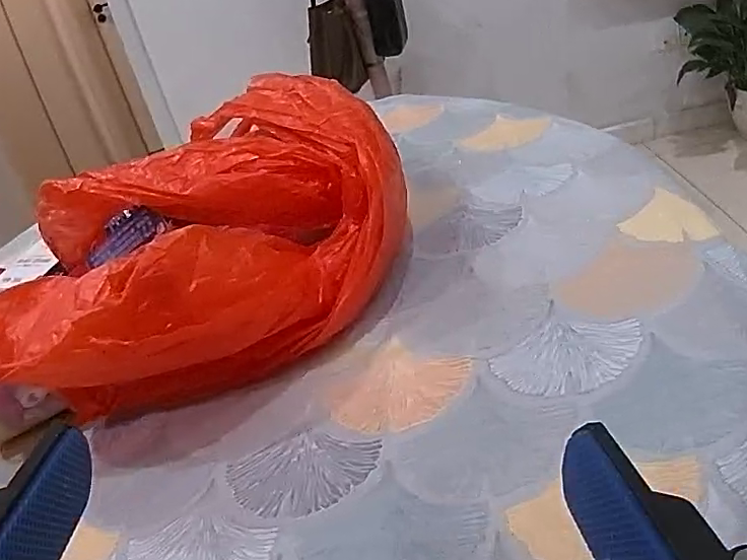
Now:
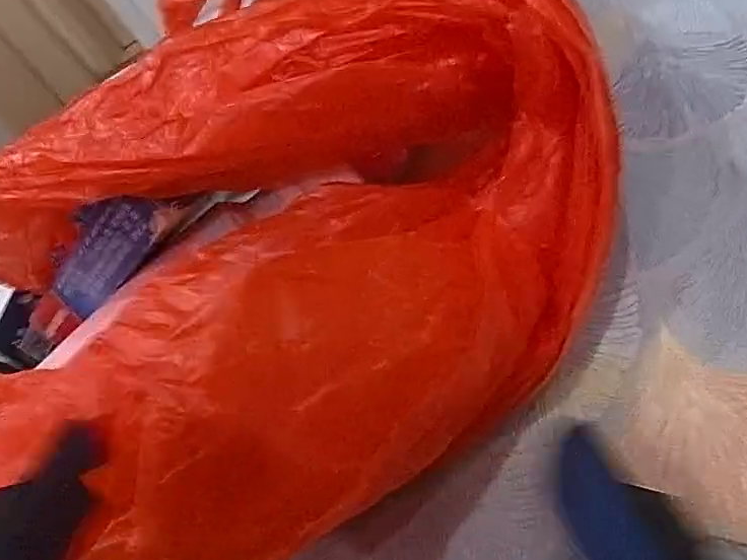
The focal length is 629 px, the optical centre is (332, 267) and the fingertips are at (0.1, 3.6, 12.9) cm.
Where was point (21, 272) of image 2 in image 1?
[74, 244]
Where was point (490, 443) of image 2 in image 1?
[287, 372]
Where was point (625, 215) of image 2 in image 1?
[399, 286]
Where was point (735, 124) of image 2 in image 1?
[484, 250]
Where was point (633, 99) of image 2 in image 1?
[435, 233]
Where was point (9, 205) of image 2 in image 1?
[92, 196]
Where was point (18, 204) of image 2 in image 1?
[97, 197]
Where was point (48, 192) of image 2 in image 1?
[115, 194]
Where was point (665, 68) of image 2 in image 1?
[464, 220]
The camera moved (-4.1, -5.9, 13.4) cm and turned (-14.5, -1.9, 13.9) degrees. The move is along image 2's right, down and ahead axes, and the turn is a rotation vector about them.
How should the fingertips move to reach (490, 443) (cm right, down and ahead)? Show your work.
In image 1: (287, 372)
Lens distortion: small
Corrected for the turn = (287, 372) rotated by (14.5, 1.9, -13.9) degrees = (315, 218)
Parallax in y = 218 − 443 = -225 px
Pixels from centre = 218 − 267 = -49 px
Depth = (focal length × move down − pixels from centre × move ahead) ÷ parallax = (629 × (-5.9) − (-49) × 13.4) ÷ (-225) = (-3711.1 − (-656.6)) ÷ (-225) = -3054.5 ÷ (-225) = 13.6 cm
Right of the camera ≈ 3.6 cm
Down from the camera ≈ 4.0 cm
From the fingertips = (right, down, depth) − fingertips = (3.6, 4.0, 13.6) − (0.1, 3.6, 12.9) = (3.5, 0.4, 0.7) cm
Would the fingertips close on that exact spot? maybe
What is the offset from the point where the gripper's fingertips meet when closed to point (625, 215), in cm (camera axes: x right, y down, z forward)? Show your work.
In image 1: (399, 286)
Lens distortion: too large to triangulate
Depth ≈ 14.9 cm
Right of the camera ≈ 7.5 cm
Down from the camera ≈ -1.3 cm
From the fingertips = (right, down, depth) − fingertips = (7.5, -1.3, 14.9) − (0.1, 3.6, 12.9) = (7.4, -4.9, 2.0) cm
Would the fingertips close on that exact spot? no
